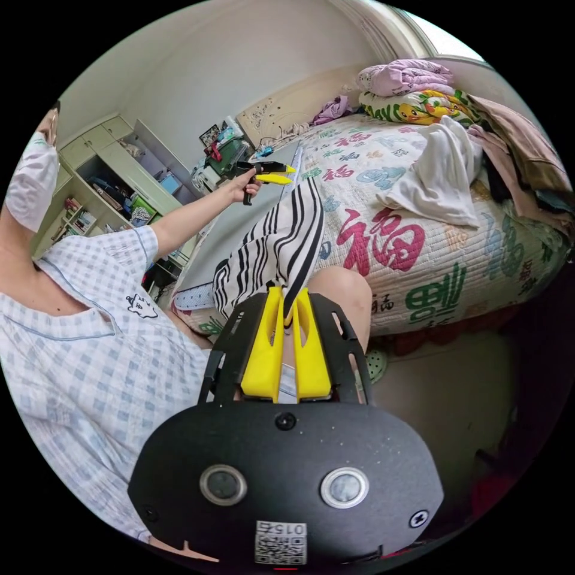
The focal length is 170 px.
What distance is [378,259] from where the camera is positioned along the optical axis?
369mm

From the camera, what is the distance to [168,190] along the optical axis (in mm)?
2659

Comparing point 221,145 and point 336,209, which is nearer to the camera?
point 336,209

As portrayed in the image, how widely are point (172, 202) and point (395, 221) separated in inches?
148.73

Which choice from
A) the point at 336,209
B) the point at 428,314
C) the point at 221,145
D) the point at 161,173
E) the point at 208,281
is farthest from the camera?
the point at 161,173

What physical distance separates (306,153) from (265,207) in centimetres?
73.1

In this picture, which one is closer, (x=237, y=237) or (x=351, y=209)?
(x=351, y=209)

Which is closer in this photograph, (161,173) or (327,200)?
(327,200)

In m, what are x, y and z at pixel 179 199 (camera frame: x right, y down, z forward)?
(-2.370, -2.014, 2.988)

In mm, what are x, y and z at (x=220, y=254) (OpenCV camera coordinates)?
(-294, -160, 716)

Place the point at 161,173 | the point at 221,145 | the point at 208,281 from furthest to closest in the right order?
1. the point at 161,173
2. the point at 221,145
3. the point at 208,281

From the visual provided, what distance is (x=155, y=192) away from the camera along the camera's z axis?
91.21 inches

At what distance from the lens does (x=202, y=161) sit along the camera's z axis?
7.256 ft

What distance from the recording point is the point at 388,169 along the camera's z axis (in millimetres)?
489

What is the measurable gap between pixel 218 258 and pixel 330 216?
0.498m

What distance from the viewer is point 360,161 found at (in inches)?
23.67

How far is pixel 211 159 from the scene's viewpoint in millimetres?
2173

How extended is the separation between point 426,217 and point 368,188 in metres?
0.250

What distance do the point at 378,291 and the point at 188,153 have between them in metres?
3.963

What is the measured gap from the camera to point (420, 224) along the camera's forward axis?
12.74 inches

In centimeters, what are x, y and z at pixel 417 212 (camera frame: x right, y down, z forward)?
(33.8, -19.8, 32.6)

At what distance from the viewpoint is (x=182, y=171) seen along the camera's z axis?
8.619ft

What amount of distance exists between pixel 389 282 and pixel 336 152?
0.878 m
